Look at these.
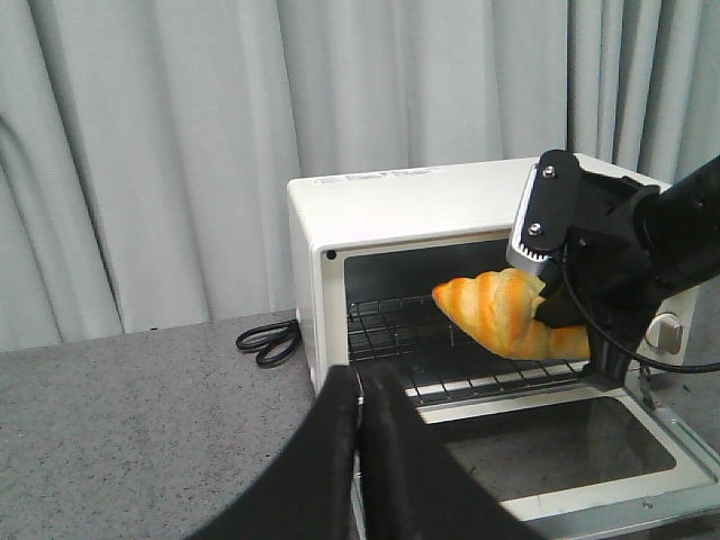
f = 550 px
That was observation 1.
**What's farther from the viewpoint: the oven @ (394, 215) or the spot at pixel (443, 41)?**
spot at pixel (443, 41)

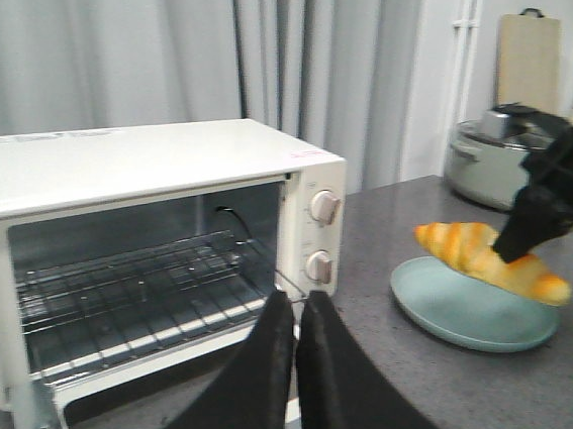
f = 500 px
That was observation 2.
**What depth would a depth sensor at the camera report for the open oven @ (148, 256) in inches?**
25.1

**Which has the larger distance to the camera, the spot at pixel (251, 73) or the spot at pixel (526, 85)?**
spot at pixel (526, 85)

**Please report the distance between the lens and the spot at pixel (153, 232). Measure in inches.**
25.5

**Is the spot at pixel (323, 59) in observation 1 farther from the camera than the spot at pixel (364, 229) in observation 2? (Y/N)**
N.

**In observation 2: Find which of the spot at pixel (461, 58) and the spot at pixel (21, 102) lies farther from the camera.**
spot at pixel (461, 58)

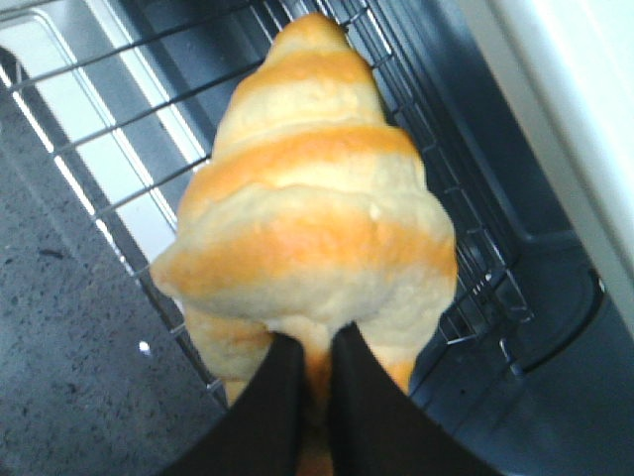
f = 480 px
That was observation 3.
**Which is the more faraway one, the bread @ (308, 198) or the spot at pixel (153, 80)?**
spot at pixel (153, 80)

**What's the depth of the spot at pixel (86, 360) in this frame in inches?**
8.3

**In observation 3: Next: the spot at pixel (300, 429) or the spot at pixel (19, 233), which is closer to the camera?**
spot at pixel (300, 429)

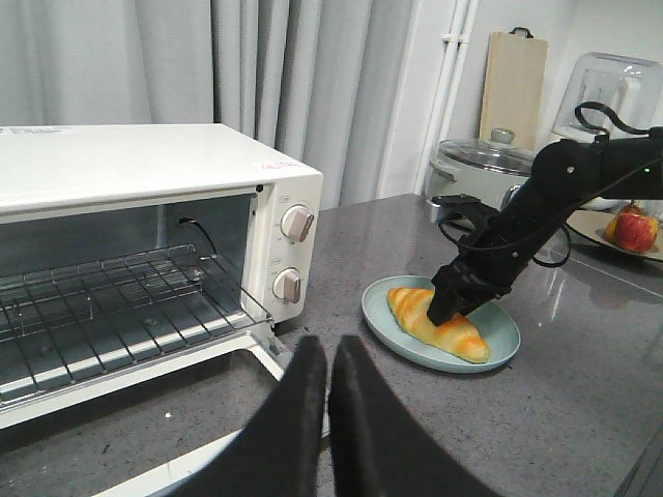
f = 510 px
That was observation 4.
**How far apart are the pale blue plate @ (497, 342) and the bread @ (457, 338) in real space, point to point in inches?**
3.0

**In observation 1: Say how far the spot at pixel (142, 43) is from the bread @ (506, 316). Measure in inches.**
18.8

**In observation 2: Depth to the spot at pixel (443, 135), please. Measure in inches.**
44.5

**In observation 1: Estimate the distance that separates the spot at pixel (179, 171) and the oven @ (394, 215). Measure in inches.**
12.5

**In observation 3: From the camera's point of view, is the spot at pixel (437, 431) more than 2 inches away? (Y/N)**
Y.

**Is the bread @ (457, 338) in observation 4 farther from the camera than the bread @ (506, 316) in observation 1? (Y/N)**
Y.

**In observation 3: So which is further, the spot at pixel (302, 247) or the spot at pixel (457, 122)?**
spot at pixel (457, 122)

